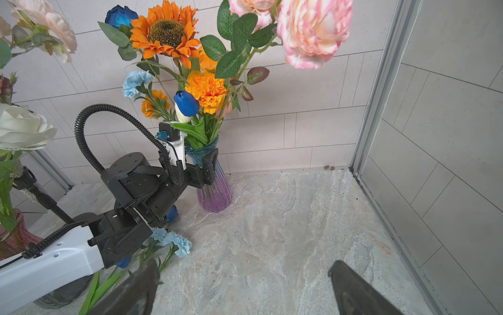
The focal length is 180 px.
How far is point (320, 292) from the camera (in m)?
0.355
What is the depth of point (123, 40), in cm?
27.4
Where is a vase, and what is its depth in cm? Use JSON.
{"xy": [213, 195], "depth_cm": 50.2}
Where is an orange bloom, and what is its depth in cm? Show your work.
Position in the image: (163, 32)
Opposite edges: (131, 23), (193, 38)
Span in pixels = √((193 − 131)² + (38 − 23)²) = 64 px
Actual span ≈ 8.9 cm
Depth = focal length × actual span ÷ span in pixels = 180 × 8.9 ÷ 64 = 25.0 cm
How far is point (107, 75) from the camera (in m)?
0.521
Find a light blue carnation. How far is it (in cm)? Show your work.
Position in the image: (137, 78)
Opposite edges: (123, 93), (146, 71)
Span in pixels = √((146 − 123)² + (93 − 71)²) = 32 px
Actual span ≈ 6.0 cm
Depth = focal length × actual span ÷ span in pixels = 180 × 6.0 ÷ 32 = 33.8 cm
